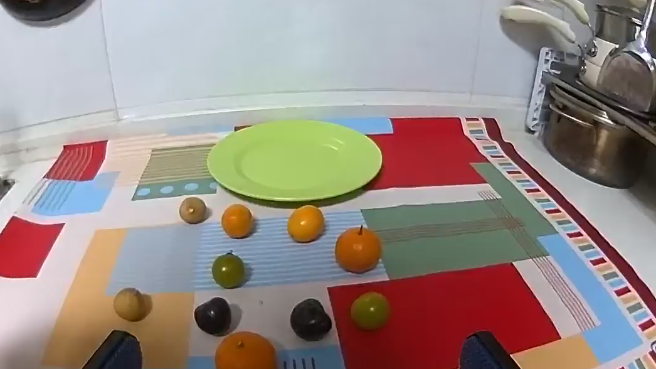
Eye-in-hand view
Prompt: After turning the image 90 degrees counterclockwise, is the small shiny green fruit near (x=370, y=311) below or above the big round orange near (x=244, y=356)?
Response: above

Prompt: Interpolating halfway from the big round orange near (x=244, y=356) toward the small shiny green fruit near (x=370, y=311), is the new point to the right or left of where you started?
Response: right

